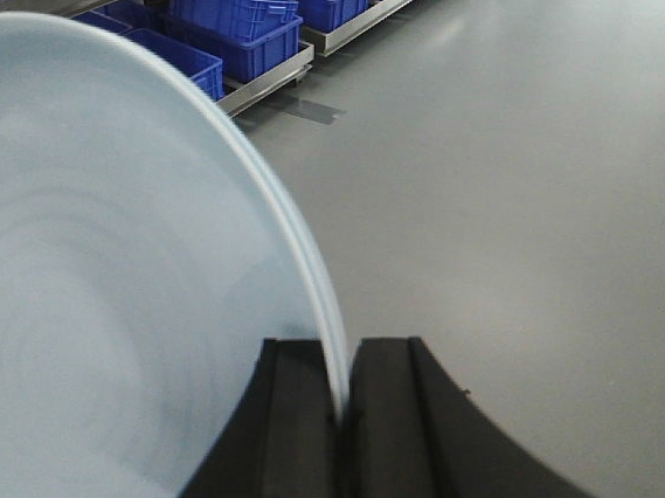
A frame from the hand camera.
What's the camera depth reading for point [531, 8]?
124.4in
The large round white glossy plate at [106, 289] or point [394, 478], which one's closer?
point [394, 478]
Say whether point [312, 247] is located less than 2in from the camera that shot this.
no
Does point [160, 319] fall at a range of less than 9in from the camera?
yes
